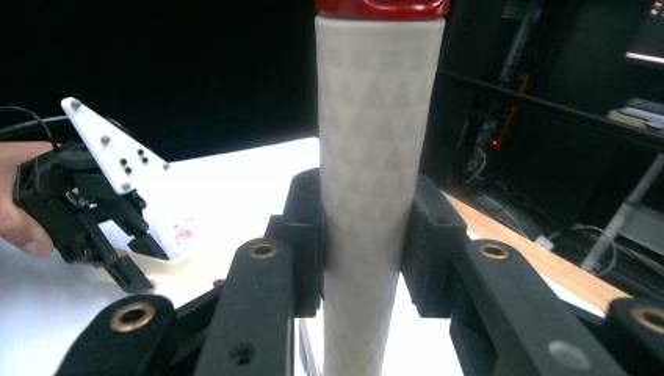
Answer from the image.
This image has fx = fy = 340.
> Does the gap between the lens and the spot at (567, 235) exceed 1.3 m?
Yes.
> In this picture, how far from the camera is the spot at (652, 212), in m? Round it.
The depth is 1.3 m.
> I want to know how far the spot at (180, 132) is from the camera. Use m. Round it.
0.9 m.
> The spot at (594, 126) and the spot at (606, 44): which of them is farther from the lens?
The spot at (606, 44) is further.
> If you measured straight from the spot at (567, 235) to the spot at (180, 132) with a ruler, what would you get, in m? Round it.
I'd say 1.7 m.
> what's the real distance the spot at (652, 212) to the spot at (573, 229)
Use m. Round it.
Best guess: 0.3 m.
